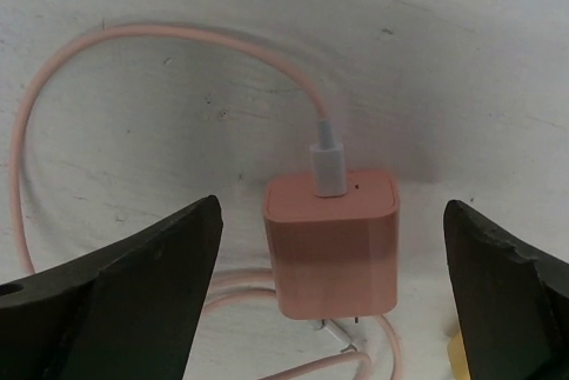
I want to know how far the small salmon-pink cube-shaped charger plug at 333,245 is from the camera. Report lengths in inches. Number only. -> 5.4
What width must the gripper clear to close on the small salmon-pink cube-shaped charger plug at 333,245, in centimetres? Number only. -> 3.9
